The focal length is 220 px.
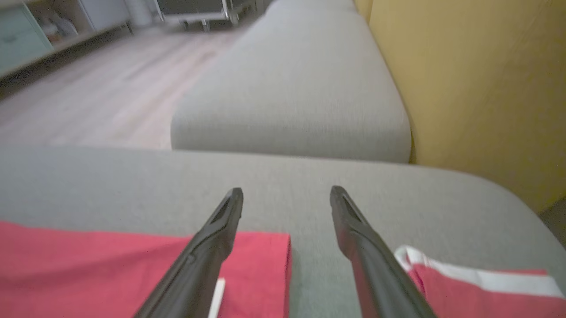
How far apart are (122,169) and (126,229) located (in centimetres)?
12.8

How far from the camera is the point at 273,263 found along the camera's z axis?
7.33 inches

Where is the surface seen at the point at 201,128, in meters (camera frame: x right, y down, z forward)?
(-0.179, -0.107, 0.476)

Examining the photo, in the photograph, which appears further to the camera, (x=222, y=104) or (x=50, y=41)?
(x=50, y=41)

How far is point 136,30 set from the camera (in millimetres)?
2419

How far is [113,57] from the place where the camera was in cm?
181.5

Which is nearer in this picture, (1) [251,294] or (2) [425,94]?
(1) [251,294]

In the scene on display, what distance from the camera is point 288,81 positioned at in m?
0.521

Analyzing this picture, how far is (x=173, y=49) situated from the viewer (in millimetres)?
1869

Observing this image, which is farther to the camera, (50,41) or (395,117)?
(50,41)

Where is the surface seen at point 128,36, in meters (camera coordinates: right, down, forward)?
(-1.677, -1.521, 2.275)

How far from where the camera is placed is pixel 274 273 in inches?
7.13

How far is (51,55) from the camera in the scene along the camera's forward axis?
6.405 feet

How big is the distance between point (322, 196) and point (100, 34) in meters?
3.463

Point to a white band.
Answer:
(477, 283)

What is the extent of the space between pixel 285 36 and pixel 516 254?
2.746 feet

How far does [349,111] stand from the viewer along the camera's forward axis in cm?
45.1

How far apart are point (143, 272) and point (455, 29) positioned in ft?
1.895
